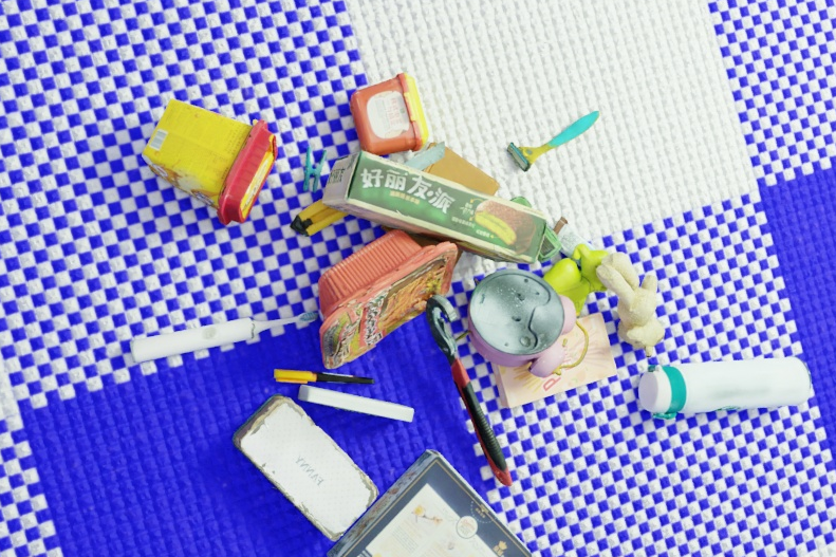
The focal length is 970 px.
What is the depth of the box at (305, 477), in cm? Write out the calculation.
Opposite edges: (255, 411), (360, 516)
Real size across the line of sight ≈ 17.4 cm
Apparent size = √((360 - 255)² + (516 - 411)²) = 148 px
Depth = focal length × real size / apparent size = 970 × 17.4 / 148 = 114.0 cm
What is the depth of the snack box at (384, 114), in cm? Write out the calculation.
Opposite edges: (396, 74), (417, 150)
Real size across the line of sight ≈ 9.5 cm
Apparent size = √((417 - 396)² + (150 - 74)²) = 79 px
Depth = focal length × real size / apparent size = 970 × 9.5 / 79 = 116.6 cm
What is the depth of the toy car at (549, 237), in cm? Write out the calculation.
Opposite edges: (522, 196), (550, 260)
Real size across the line of sight ≈ 8.8 cm
Apparent size = √((550 - 522)² + (260 - 196)²) = 70 px
Depth = focal length × real size / apparent size = 970 × 8.8 / 70 = 121.9 cm
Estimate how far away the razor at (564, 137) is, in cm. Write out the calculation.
Opposite edges: (507, 152), (599, 116)
Real size across the line of sight ≈ 12.7 cm
Apparent size = √((599 - 507)² + (152 - 116)²) = 99 px
Depth = focal length × real size / apparent size = 970 × 12.7 / 99 = 124.4 cm
